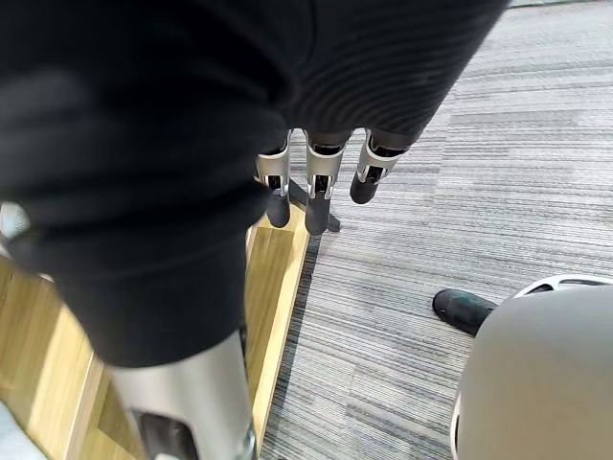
> How far does pixel 431,230 lie from the point of view of this shot? Round it.
Close to 56 cm.
> How far does pixel 559,124 lie from the point of view of this shot? Round it.
Close to 50 cm.
> How far does pixel 80,70 lie from the point of view of this shot? Round it.
Close to 3 cm.
> How far does pixel 415,86 lie from the point of view of this shot? Round it.
Close to 6 cm.
> How far does pixel 428,180 lie from the point of view of this shot? Round it.
Close to 58 cm.
